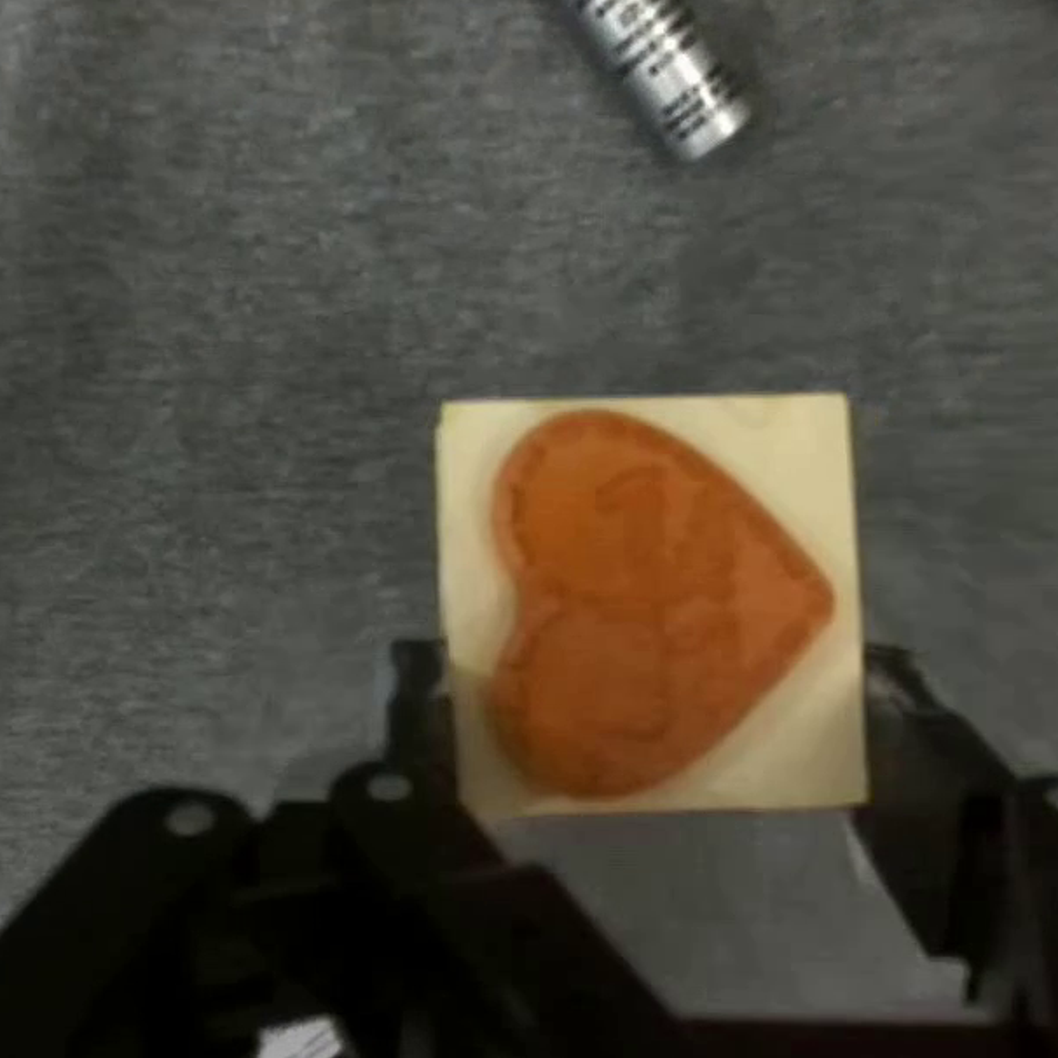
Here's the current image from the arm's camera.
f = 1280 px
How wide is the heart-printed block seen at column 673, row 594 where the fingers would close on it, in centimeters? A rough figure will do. 4 cm
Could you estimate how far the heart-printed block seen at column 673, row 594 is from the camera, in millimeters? 153 mm
